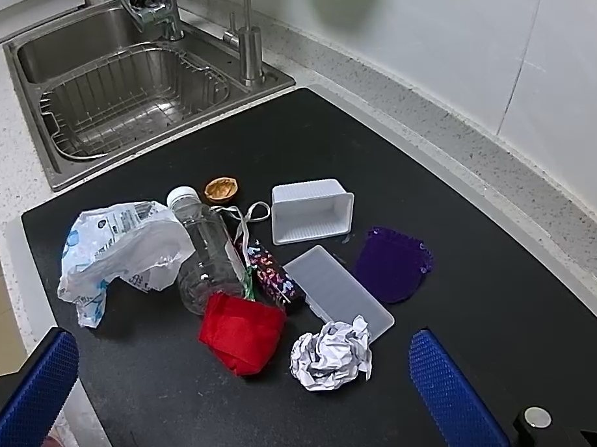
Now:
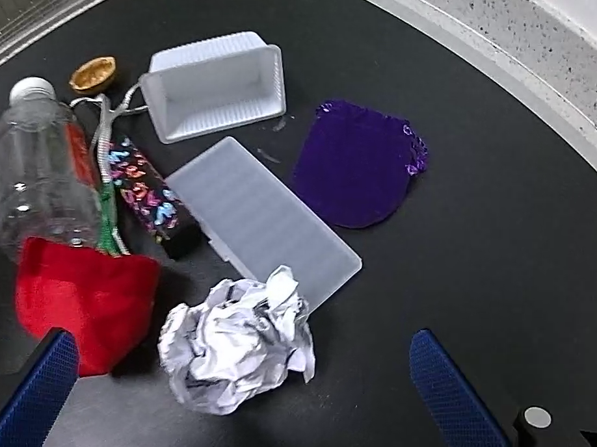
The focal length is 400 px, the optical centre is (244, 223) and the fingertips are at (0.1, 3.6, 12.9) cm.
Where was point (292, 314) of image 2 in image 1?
[366, 338]
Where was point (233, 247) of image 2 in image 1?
[324, 308]
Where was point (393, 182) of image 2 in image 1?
[412, 277]
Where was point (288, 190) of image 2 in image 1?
[353, 277]
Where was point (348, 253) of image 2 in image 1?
[388, 314]
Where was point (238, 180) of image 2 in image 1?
[325, 270]
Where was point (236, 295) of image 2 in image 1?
[334, 330]
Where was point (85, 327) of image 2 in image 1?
[252, 343]
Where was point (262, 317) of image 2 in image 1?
[352, 338]
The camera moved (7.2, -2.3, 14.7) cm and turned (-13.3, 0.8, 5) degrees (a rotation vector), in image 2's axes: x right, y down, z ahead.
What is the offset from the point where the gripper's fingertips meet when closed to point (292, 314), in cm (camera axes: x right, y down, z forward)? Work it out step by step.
Same point in image 1: (366, 338)
Lens distortion: too large to triangulate
Depth: about 14.1 cm
Right of the camera = (x - centre x) * depth / focal length = (292 - 244) * 14.1 / 400 = 1.7 cm
Down from the camera = (y - centre y) * depth / focal length = (314 - 223) * 14.1 / 400 = 3.2 cm
From the fingertips = (right, down, depth) - fingertips = (1.7, 3.2, 14.1) - (0.1, 3.6, 12.9) = (1.6, -0.4, 1.2) cm
Between the fingers? maybe
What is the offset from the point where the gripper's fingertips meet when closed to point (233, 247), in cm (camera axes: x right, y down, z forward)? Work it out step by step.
Same point in image 1: (324, 308)
Lens distortion: small
With the camera's turn undone = (324, 308) rotated by (13.3, -0.8, -5) degrees = (320, 207)
Parallax in x = 320 - 233 = 87 px
Pixels from centre = 320 - 244 = 76 px
Depth = (focal length * move right - pixels from centre * move ahead) / parallax = (400 * 7.2 - 76 * 14.7) / 87 = (2880 - 1117.2) / 87 = 1762.8 / 87 = 20.3 cm
Right of the camera = (x - centre x) * depth / focal length = (233 - 244) * 20.3 / 400 = -0.6 cm
Down from the camera = (y - centre y) * depth / focal length = (247 - 223) * 20.3 / 400 = 1.2 cm
From the fingertips = (right, down, depth) - fingertips = (-0.6, 1.2, 20.3) - (0.1, 3.6, 12.9) = (-0.7, -2.4, 7.4) cm
Between the fingers? no
